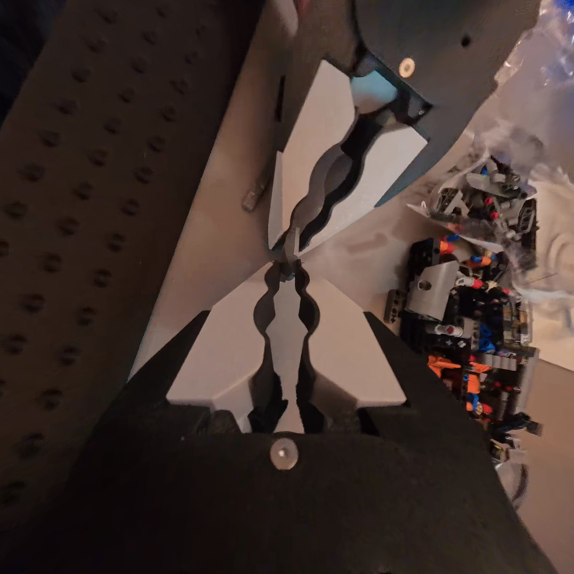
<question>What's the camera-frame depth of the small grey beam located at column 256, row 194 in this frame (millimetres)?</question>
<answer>179</answer>
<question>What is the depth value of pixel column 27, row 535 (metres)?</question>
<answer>0.116</answer>
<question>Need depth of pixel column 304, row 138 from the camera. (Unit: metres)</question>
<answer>0.121</answer>
